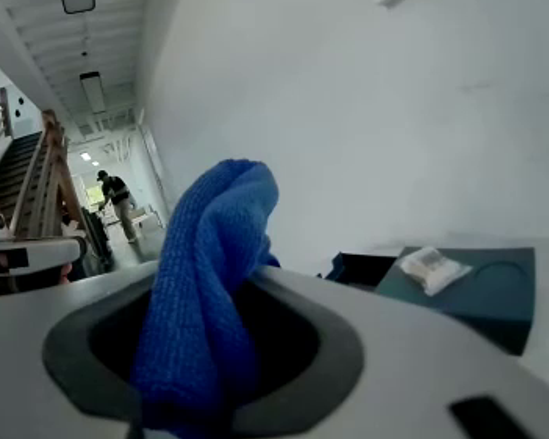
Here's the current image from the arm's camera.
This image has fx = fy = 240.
which one is more distant the blue cloth at 202,291 or the spot at 122,141 The spot at 122,141.
the depth at the spot at 160,85? Around 166.5 cm.
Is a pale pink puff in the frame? Nope.
Compared with the spot at 265,133, is the spot at 227,130 closer to the camera? Nope.
